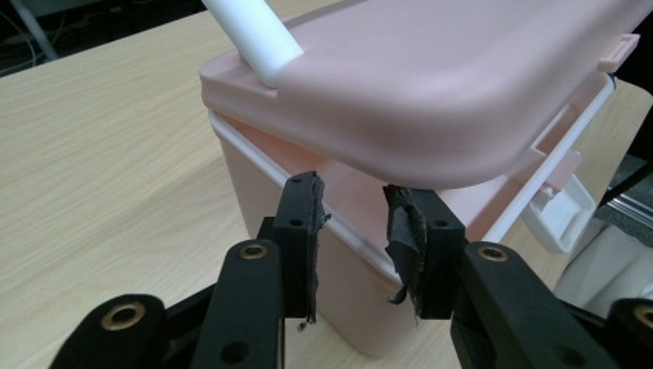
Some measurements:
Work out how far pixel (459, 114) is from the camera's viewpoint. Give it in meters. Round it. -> 0.10 m
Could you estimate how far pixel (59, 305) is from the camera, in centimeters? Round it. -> 24 cm
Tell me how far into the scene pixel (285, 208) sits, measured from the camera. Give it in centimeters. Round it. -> 8 cm
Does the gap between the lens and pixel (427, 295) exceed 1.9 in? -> yes
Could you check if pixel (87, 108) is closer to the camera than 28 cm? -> no
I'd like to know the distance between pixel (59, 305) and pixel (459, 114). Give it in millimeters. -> 289 mm
